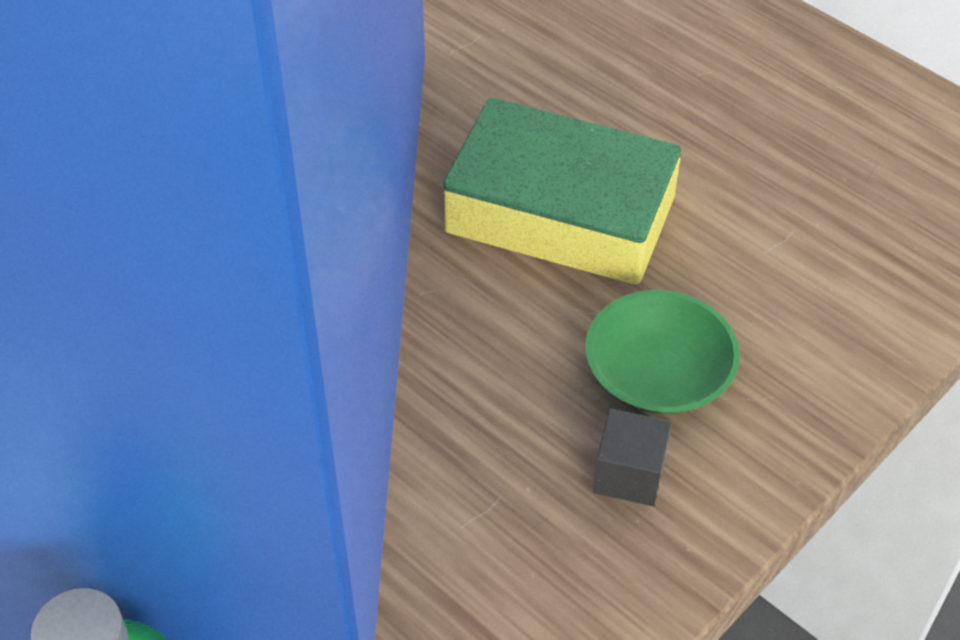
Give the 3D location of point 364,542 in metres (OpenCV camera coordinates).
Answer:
(-0.047, 0.091, 0.609)

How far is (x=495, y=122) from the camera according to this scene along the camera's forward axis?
0.825m

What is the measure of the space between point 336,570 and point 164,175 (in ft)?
0.677

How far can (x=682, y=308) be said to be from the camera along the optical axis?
2.535ft

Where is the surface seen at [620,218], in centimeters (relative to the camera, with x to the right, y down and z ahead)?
(7.4, -5.3, 78.0)

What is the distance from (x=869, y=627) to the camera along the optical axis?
133.4 cm

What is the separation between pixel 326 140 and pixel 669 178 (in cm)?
37.9

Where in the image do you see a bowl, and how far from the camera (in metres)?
(662, 351), 0.770 metres

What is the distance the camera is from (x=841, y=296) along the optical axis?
31.43 inches

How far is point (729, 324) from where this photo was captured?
2.492 feet

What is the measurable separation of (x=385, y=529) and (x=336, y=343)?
9.24 inches

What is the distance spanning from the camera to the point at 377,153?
0.619 m

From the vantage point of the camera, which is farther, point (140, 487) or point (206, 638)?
point (206, 638)

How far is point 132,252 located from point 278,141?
58 mm

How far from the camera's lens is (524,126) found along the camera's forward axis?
0.823 metres

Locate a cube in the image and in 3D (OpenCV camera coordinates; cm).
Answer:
(631,457), at (7.1, 6.5, 69.7)

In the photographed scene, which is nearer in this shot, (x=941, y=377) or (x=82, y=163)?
(x=82, y=163)

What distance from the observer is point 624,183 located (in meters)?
0.796

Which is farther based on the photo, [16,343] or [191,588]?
[191,588]
